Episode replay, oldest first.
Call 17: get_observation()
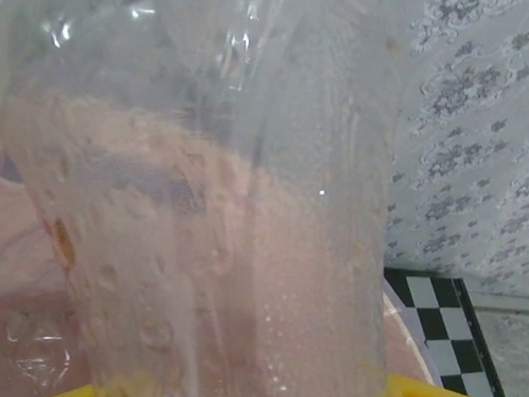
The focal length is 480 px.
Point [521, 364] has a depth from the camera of 658 millimetres.
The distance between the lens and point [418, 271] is 603 millimetres.
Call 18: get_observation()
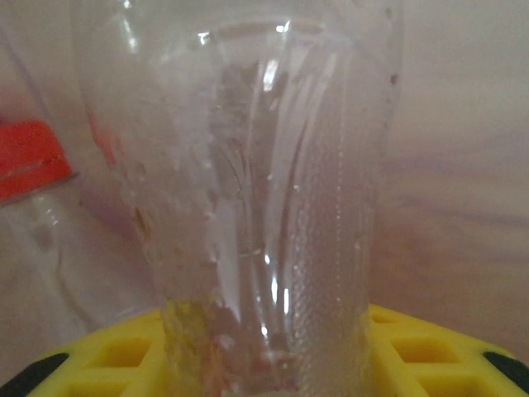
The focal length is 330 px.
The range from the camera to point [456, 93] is 255 millimetres.
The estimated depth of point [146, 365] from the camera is 60 millimetres.
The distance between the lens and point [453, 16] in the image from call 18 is 233 millimetres.
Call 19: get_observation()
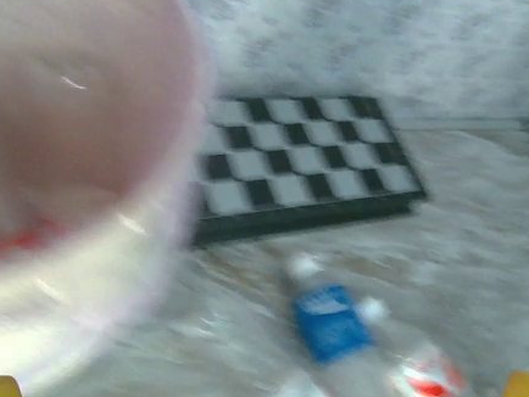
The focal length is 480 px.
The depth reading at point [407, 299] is 583 millimetres.
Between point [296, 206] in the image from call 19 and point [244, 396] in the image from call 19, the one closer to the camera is point [244, 396] in the image from call 19.
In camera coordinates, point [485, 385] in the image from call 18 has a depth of 53 millimetres.
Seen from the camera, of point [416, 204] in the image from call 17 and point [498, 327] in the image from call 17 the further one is point [498, 327] in the image from call 17.
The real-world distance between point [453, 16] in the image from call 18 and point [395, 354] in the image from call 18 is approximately 261 millimetres.
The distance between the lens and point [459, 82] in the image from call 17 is 331 millimetres.
